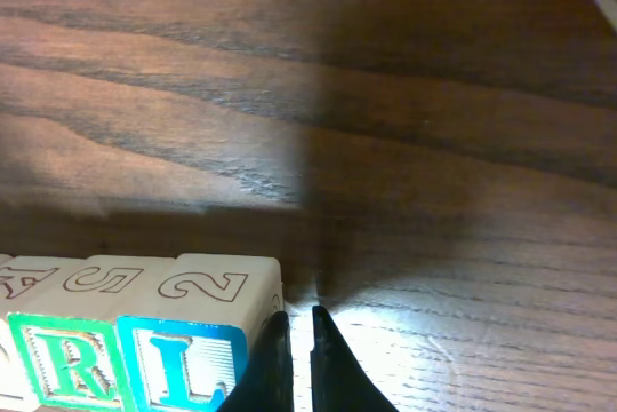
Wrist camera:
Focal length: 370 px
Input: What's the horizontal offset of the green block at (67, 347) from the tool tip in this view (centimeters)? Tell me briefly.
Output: Best guess: 5.0 cm to the left.
